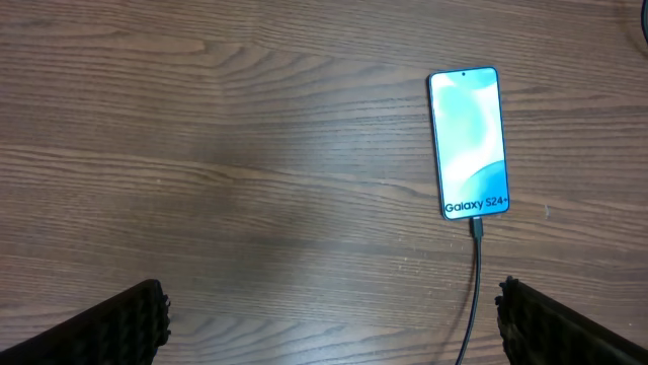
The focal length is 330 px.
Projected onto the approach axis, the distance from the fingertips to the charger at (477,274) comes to 0.212m.
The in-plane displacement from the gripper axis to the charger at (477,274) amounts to 0.170m right and 0.178m down.
